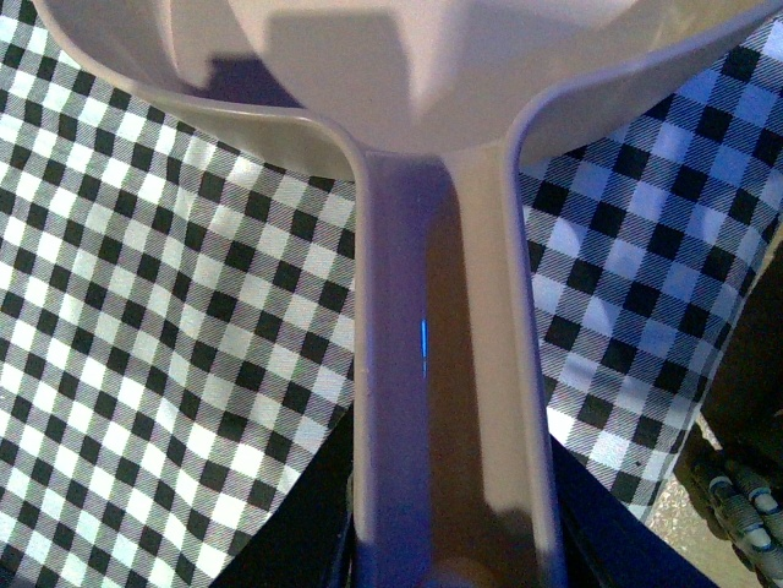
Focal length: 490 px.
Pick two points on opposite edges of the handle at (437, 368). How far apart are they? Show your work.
True size: about 2.6 cm
Edges: (356, 371), (537, 365)
Size in the image = sqrt((537 - 356)^2 + (371 - 365)^2) = 181 px
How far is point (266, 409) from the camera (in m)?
0.187
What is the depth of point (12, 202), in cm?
21.4
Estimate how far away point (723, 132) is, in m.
0.158
